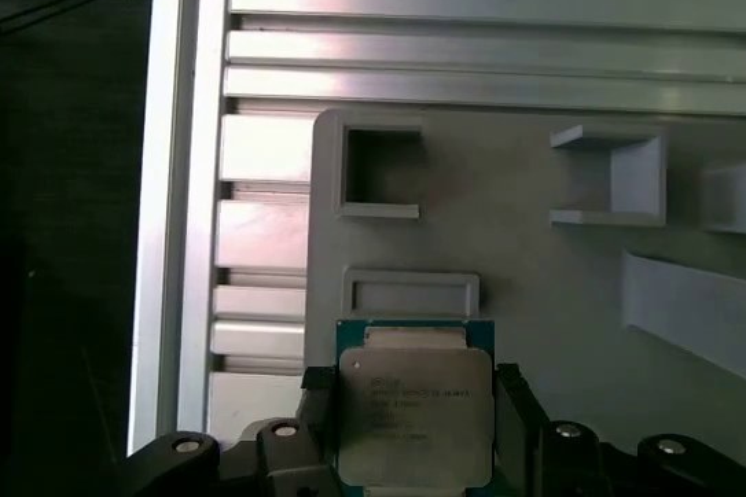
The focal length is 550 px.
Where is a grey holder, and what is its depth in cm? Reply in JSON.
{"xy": [627, 197], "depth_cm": 23.0}
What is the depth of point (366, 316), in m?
0.235
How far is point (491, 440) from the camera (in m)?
0.149
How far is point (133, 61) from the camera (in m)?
1.120
